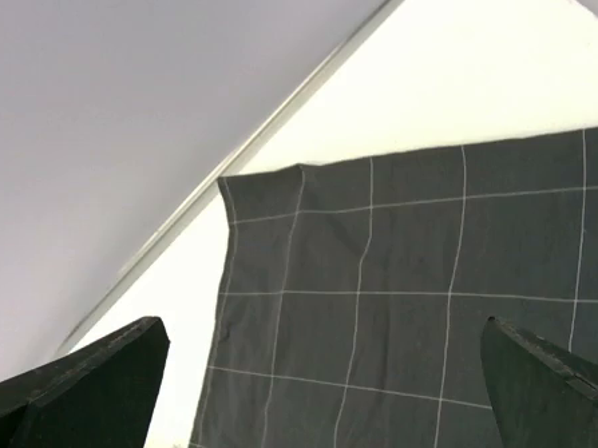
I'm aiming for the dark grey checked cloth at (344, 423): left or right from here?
Hmm, right.
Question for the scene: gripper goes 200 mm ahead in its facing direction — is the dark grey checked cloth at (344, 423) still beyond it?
Nope
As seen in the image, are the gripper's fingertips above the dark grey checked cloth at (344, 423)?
Yep.
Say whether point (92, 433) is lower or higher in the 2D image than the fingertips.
Point (92, 433) is lower in the 2D image.
